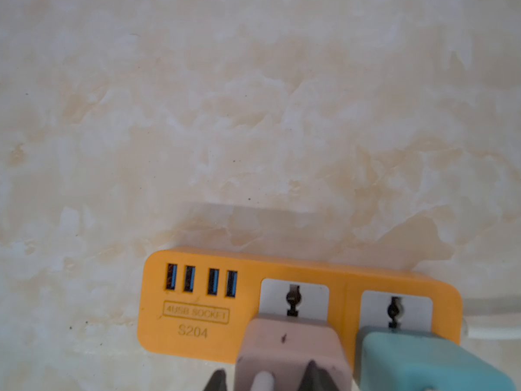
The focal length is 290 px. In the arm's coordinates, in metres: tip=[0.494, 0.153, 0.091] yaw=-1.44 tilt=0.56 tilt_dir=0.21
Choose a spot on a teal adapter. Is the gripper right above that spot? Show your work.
Teal adapter: pixel (436, 379)
Spot straight below the gripper: (272, 389)
Offset right in the picture ≈ 0.056 m
Offset up in the picture ≈ 0.001 m
Picture right, in the arm's axes = (cos(yaw), sin(yaw)) = (cos(-1.44), sin(-1.44)) = (0.130, -0.991)
Picture up, in the arm's axes = (-sin(yaw), cos(yaw)) = (0.991, 0.130)
Move = offset right · picture right + offset up · picture up = 0.056 · (0.130, -0.991) + 0.001 · (0.991, 0.130) = (0.008, -0.055) m
New position = tip + move = (0.494, 0.153) + (0.008, -0.055) = (0.502, 0.098) m
Distance to move = √(0.008² + (-0.055)²) = 0.056 m
Lined up (within 0.02 m)? 0.056 ≥ 0.02, so no
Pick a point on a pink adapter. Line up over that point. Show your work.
Pink adapter: pixel (288, 343)
Spot straight below the gripper: (272, 389)
Offset right in the picture ≈ 0.005 m
Offset up in the picture ≈ 0.009 m
Picture right, in the arm's axes = (cos(yaw), sin(yaw)) = (cos(-1.44), sin(-1.44)) = (0.130, -0.991)
Picture up, in the arm's axes = (-sin(yaw), cos(yaw)) = (0.991, 0.130)
Move = offset right · picture right + offset up · picture up = 0.005 · (0.130, -0.991) + 0.009 · (0.991, 0.130) = (0.010, -0.004) m
New position = tip + move = (0.494, 0.153) + (0.010, -0.004) = (0.504, 0.149) m
Distance to move = √(0.010² + (-0.004)²) = 0.011 m
Lined up to begin with (within 0.02 m)? 0.011 < 0.02, so yes
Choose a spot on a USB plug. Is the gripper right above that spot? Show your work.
USB plug: pixel (260, 390)
Spot straight below the gripper: (272, 389)
Offset right in the picture ≈ -0.004 m
Offset up in the picture ≈ 0.003 m
Picture right, in the arm's axes = (cos(yaw), sin(yaw)) = (cos(-1.44), sin(-1.44)) = (0.130, -0.991)
Picture up, in the arm's axes = (-sin(yaw), cos(yaw)) = (0.991, 0.130)
Move = offset right · picture right + offset up · picture up = -0.004 · (0.130, -0.991) + 0.003 · (0.991, 0.130) = (0.002, 0.004) m
New position = tip + move = (0.494, 0.153) + (0.002, 0.004) = (0.496, 0.157) m
Distance to move = √(0.002² + 0.004²) = 0.004 m
Lined up (within 0.02 m)? 0.004 < 0.02, so yes
